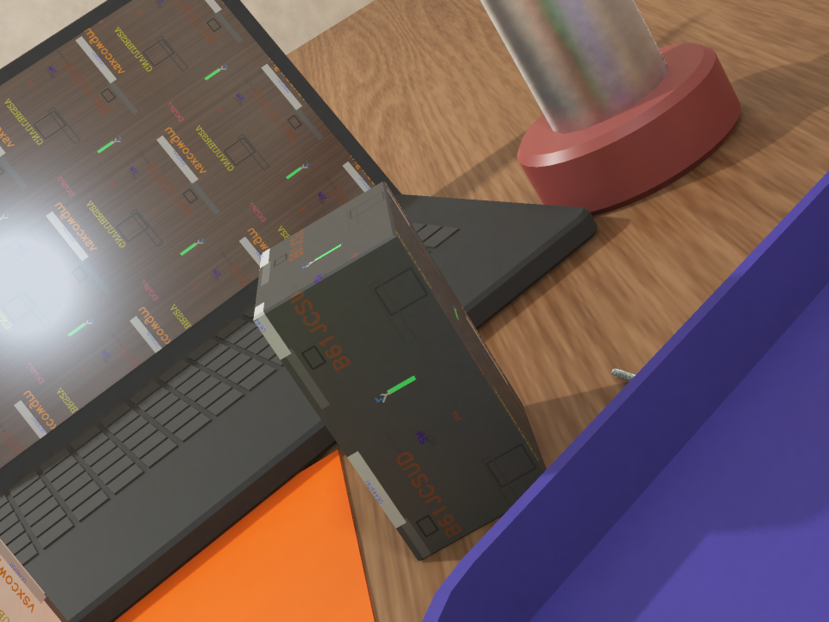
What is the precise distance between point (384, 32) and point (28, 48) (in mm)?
1547

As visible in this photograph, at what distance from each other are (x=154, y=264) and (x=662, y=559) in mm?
442

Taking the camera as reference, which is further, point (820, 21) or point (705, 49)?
point (820, 21)

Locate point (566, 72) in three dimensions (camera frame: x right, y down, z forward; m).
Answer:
(0.067, -0.106, 0.586)

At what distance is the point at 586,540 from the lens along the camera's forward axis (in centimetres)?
37.1

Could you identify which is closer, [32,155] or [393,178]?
[32,155]

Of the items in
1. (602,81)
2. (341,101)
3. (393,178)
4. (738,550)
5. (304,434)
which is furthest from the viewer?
(341,101)

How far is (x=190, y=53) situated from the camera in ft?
2.50

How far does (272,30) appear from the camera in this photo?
3.00 m

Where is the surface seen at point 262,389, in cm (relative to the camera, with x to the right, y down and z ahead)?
(-6.9, 3.6, 60.2)

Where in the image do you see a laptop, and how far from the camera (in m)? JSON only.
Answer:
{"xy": [166, 282], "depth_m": 0.727}

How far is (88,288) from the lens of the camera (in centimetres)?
72.0

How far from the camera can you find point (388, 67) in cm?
119.5

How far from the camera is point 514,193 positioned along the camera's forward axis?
2.269 ft

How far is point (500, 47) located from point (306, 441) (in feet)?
1.83

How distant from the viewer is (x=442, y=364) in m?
0.40

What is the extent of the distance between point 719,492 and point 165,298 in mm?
428

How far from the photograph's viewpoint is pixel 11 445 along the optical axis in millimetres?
693
